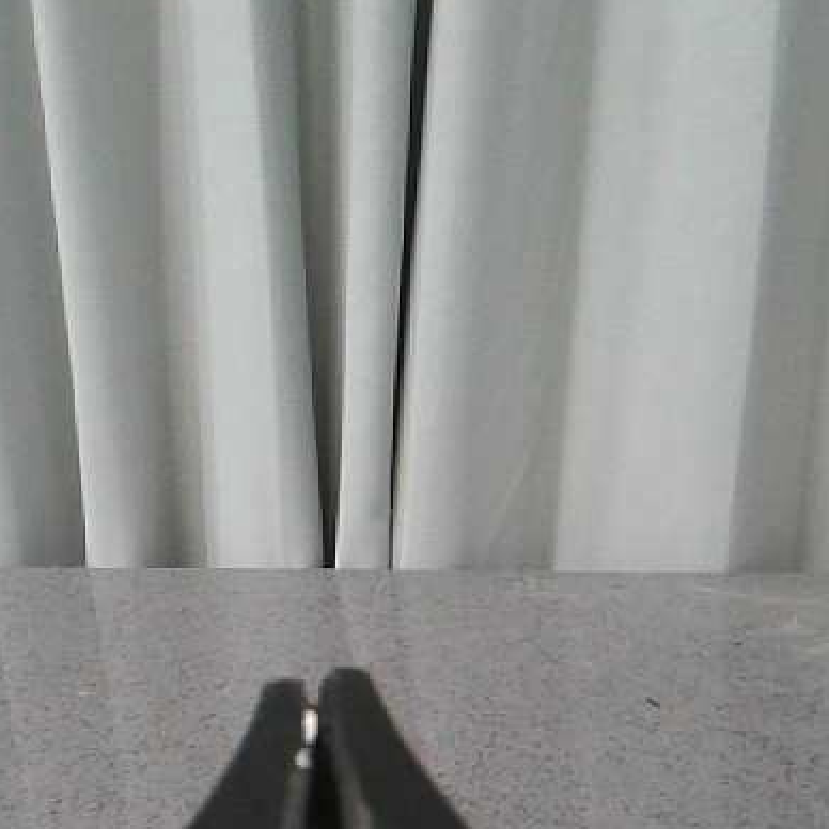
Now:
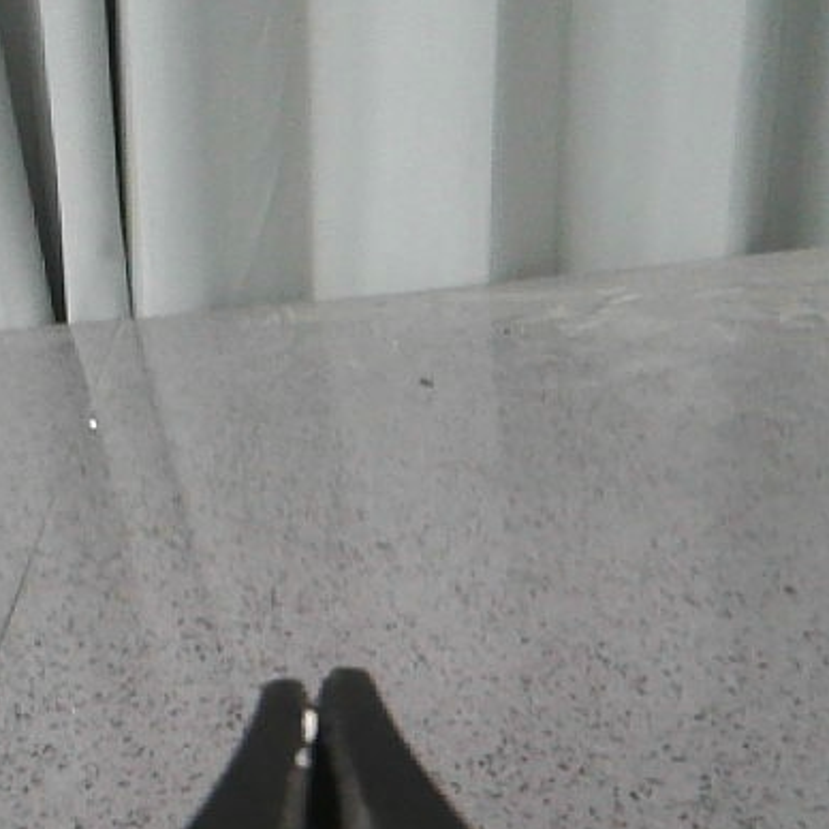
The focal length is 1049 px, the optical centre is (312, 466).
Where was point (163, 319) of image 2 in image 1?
[416, 573]
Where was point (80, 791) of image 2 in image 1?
out of view
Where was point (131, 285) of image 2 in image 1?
[392, 543]
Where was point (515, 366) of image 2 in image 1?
[741, 693]
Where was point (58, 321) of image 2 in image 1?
[327, 567]
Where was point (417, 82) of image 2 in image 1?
[667, 393]
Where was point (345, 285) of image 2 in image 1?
[584, 560]
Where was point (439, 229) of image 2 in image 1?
[679, 519]
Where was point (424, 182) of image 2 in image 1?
[667, 478]
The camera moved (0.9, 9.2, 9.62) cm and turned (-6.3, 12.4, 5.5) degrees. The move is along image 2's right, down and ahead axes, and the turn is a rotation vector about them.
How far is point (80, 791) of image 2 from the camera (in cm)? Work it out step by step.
Match in image 1: out of view, so can't triangulate
Depth by eye ≈ 25.7 cm
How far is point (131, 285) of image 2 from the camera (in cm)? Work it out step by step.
Match in image 1: (392, 543)
Lens distortion: small
With the camera's turn undone = (392, 543) rotated by (6.3, -12.4, -5.5) degrees = (166, 430)
Disparity in y = 430 - 285 = 145 px
Pixels from centre = 430 - 466 = -36 px
Depth = (focal length · move down - pixels from centre · move ahead) / disparity = (1049 · 9.2 - (-36) · 9.62) / 145 = (9650.8 - (-346.32)) / 145 = 9997.12 / 145 = 68.9 cm
